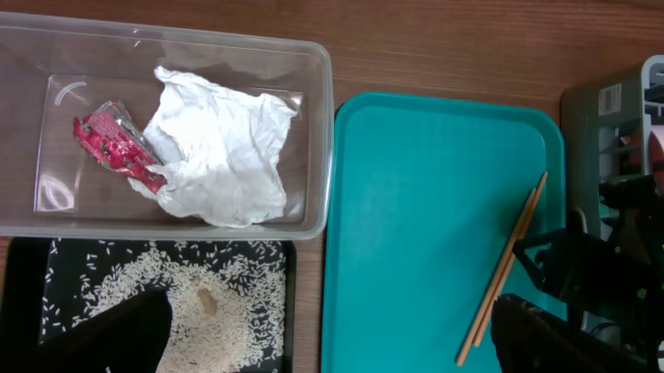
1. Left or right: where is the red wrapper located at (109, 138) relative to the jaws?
left
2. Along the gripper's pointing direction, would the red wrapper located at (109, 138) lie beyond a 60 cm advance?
no
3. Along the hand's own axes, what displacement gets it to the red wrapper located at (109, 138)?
23.0 cm to the left; 3.3 cm down; 25.9 cm forward
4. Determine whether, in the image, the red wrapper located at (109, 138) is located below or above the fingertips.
above
